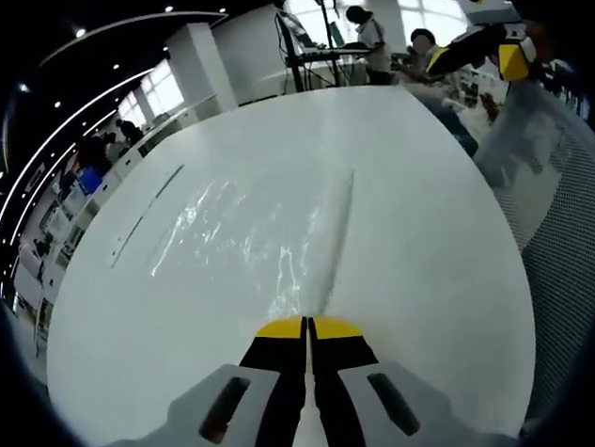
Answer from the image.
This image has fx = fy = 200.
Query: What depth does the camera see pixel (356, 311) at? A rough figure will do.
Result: 13 centimetres
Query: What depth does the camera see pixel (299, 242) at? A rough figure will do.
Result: 18 centimetres
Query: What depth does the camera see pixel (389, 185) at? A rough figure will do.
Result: 20 centimetres
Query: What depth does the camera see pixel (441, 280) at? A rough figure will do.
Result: 12 centimetres
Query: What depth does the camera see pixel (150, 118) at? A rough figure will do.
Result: 390 centimetres
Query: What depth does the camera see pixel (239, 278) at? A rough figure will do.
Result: 17 centimetres
